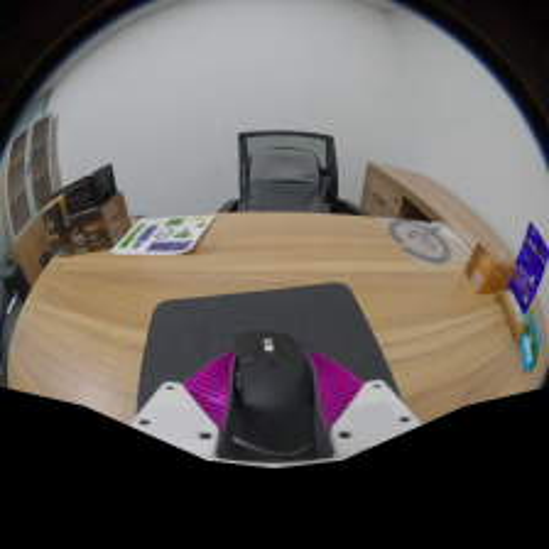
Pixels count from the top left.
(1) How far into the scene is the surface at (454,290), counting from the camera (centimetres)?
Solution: Around 27 centimetres.
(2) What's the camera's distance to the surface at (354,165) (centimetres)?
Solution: 136 centimetres from the camera.
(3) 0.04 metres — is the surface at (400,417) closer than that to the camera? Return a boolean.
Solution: false
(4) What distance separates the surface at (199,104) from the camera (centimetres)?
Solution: About 103 centimetres.
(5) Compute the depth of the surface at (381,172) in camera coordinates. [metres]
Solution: Estimated at 0.89 metres.
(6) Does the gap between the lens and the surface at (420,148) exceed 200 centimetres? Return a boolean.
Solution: false
